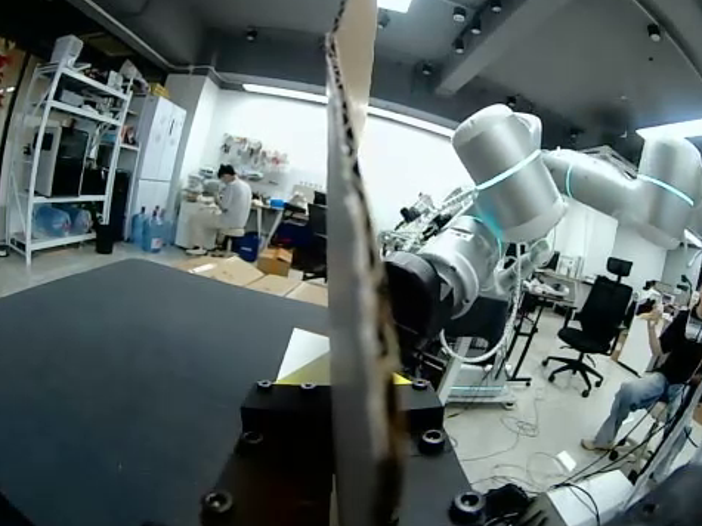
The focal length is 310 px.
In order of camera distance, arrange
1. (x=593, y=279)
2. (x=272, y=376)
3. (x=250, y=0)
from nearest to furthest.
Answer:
(x=272, y=376)
(x=250, y=0)
(x=593, y=279)

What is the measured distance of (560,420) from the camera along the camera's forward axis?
1.60 metres

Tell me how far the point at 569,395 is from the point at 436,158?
13.503 feet

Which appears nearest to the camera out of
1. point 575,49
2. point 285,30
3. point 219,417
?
point 219,417

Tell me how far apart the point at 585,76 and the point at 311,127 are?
421.1 cm

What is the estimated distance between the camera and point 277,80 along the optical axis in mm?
4132

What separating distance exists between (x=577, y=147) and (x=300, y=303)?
577.1 centimetres

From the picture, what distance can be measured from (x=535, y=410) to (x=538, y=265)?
1.08 metres

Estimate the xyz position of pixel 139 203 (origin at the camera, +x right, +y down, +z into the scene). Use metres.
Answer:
(-2.697, -0.723, 3.276)

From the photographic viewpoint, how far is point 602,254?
14.771 feet

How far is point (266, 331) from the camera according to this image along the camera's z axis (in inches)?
20.12

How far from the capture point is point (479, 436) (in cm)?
143.3

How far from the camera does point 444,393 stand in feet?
4.88

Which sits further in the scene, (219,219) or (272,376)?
(219,219)

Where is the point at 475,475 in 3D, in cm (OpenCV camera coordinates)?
(58.1, 100.2, 113.0)

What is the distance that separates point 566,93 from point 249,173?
5.10m

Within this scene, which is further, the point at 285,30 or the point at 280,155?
the point at 280,155

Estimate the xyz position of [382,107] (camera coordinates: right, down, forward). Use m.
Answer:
(0.499, -2.425, 4.430)

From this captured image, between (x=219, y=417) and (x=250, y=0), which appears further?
(x=250, y=0)

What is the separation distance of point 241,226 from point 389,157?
2.58 metres

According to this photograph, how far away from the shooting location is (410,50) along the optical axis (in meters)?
3.58

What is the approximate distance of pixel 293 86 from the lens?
13.984 feet

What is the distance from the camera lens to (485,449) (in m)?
1.32
